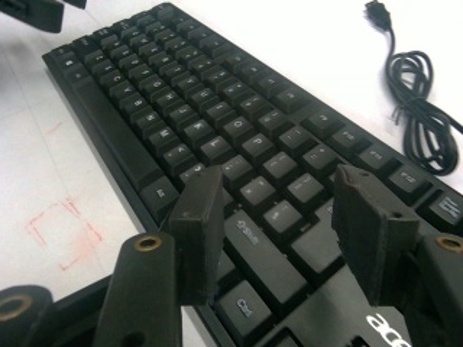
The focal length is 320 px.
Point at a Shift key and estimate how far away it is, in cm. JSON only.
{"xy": [278, 282], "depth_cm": 12.8}
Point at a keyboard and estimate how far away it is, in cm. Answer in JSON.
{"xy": [184, 106], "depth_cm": 20.0}
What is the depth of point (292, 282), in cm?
12.8
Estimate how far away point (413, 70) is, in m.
0.230
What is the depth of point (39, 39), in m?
0.314
